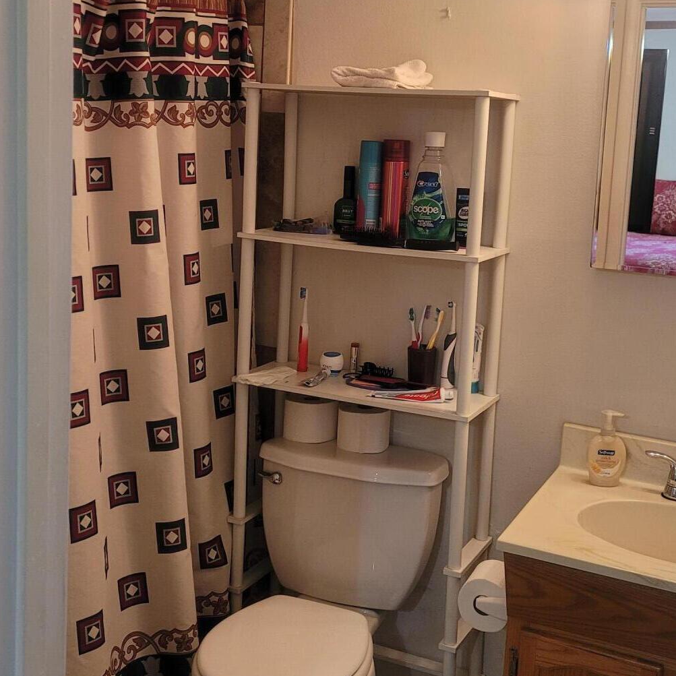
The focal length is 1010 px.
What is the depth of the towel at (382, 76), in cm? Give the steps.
Edges: (331, 74), (432, 75)
Actual size ≈ 22.7 cm
Apparent size = √((432 - 331)² + (75 - 74)²) = 101 px
Depth = focal length × actual size / apparent size = 1010 × 22.7 / 101 = 227.0 cm
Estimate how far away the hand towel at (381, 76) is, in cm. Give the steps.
Edges: (330, 74), (432, 74)
Actual size ≈ 22.7 cm
Apparent size = 432 - 330 = 102 px
Depth = focal length × actual size / apparent size = 1010 × 22.7 / 102 = 224.8 cm
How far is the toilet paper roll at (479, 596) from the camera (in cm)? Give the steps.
Edges: (483, 561), (487, 633)
Actual size ≈ 14.9 cm
Apparent size = √((487 - 483)² + (633 - 561)²) = 72 px
Depth = focal length × actual size / apparent size = 1010 × 14.9 / 72 = 209.0 cm
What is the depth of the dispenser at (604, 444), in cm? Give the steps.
Edges: (609, 409), (606, 487)
Actual size ≈ 17.2 cm
Apparent size = √((609 - 606)² + (487 - 409)²) = 78 px
Depth = focal length × actual size / apparent size = 1010 × 17.2 / 78 = 222.7 cm
